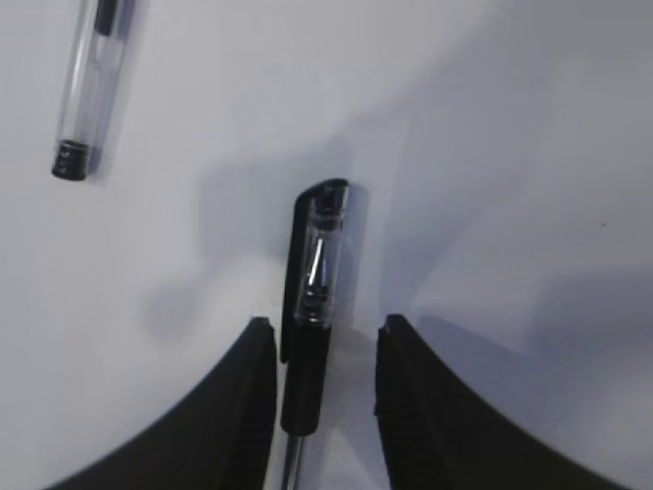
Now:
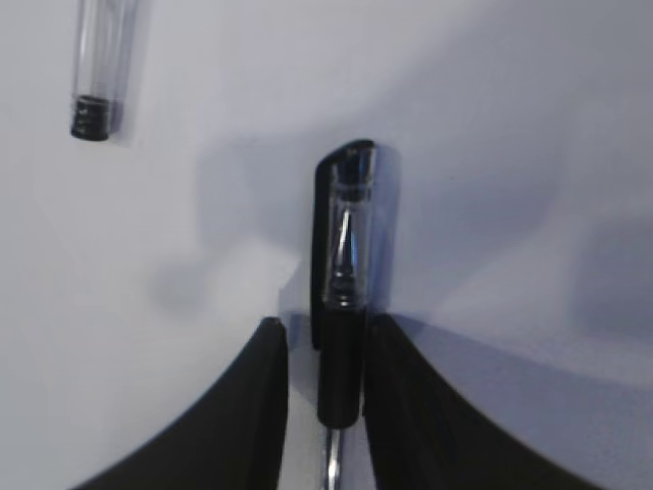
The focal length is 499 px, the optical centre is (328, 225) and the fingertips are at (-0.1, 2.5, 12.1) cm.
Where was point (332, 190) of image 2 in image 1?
[309, 220]
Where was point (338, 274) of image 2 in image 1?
[309, 293]
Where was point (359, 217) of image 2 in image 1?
[331, 244]
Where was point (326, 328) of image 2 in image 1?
[294, 342]
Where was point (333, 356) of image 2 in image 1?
[300, 368]
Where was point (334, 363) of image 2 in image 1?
[300, 375]
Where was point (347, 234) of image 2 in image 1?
[320, 258]
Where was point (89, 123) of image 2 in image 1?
[70, 164]
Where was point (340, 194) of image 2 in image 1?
[316, 223]
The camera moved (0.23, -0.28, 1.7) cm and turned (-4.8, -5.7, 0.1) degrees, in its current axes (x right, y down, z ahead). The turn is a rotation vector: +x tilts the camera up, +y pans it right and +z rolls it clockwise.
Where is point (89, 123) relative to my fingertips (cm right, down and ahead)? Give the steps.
Same point in image 1: (70, 164)
Lens distortion: small
Corrected for the turn = (70, 164) rotated by (4.8, 5.7, -0.1) degrees = (127, 125)
Parallax in x = 127 - 89 = 38 px
Pixels from centre = 127 - 328 = -201 px
Depth = (focal length · move right - pixels from centre · move ahead) / parallax = (499 · 0.23 - (-201) · 1.7) / 38 = (114.77 - (-341.7)) / 38 = 456.47 / 38 = 12.0 cm
Right of the camera = (x - centre x) · depth / focal length = (89 - 328) · 12.0 / 499 = -5.7 cm
Down from the camera = (y - centre y) · depth / focal length = (123 - 225) · 12.0 / 499 = -2.5 cm
From the fingertips = (right, down, depth) - fingertips = (-5.7, -2.5, 12.0) - (-0.1, 2.5, 12.1) = (-5.6, -5.0, -0.1) cm
Between the fingers? no
